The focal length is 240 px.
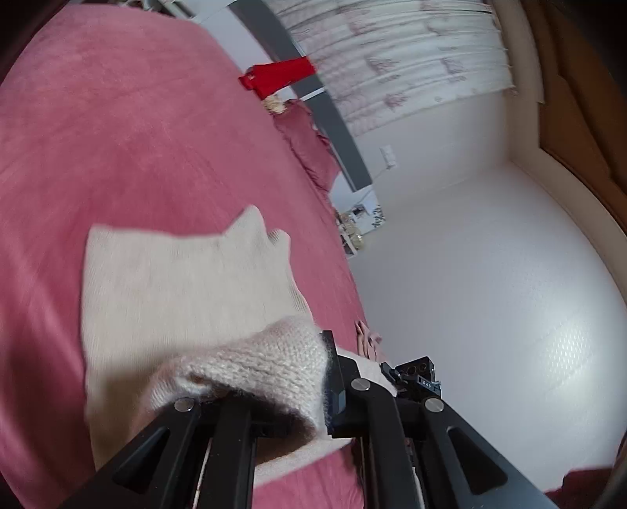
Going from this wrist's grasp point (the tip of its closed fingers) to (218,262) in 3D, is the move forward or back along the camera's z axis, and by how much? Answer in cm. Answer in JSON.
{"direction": "forward", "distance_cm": 17.8}

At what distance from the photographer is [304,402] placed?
75 mm

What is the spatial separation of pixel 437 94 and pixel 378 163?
866 millimetres

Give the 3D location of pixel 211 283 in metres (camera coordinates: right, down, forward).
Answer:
(-0.118, 0.012, 0.275)

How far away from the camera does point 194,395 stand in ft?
0.256

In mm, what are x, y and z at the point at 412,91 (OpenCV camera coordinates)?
(810, -1434, 1369)

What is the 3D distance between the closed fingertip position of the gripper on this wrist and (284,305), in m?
0.298

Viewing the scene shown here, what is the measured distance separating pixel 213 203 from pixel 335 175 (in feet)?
5.182

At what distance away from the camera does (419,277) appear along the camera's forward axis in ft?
6.300

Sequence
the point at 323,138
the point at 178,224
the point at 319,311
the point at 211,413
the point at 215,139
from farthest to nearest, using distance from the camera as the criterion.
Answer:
the point at 323,138 → the point at 319,311 → the point at 215,139 → the point at 178,224 → the point at 211,413

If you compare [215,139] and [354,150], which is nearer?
[215,139]

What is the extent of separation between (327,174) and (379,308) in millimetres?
1167

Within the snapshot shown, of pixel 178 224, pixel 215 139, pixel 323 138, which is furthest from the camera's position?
pixel 323 138

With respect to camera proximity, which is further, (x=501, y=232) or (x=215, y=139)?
(x=501, y=232)

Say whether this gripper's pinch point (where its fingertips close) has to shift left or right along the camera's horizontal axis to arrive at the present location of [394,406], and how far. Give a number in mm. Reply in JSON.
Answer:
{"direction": "right", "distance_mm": 28}

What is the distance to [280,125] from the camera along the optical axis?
132.4 cm

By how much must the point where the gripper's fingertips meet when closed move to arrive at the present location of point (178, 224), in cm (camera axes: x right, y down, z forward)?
(-16.7, -9.8, 14.3)

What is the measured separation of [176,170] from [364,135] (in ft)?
5.959

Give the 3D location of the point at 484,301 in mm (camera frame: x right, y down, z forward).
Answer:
(1359, 211, 1502)

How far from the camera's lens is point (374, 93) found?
1403 millimetres

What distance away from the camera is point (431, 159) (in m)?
1.896

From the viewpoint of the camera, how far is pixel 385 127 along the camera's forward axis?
1.636 m

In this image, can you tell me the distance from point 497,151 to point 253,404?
2.988 meters

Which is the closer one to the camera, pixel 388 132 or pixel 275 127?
pixel 275 127

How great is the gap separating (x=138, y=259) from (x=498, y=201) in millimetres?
2665

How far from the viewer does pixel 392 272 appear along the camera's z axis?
2.086m

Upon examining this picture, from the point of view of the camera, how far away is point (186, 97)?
397 millimetres
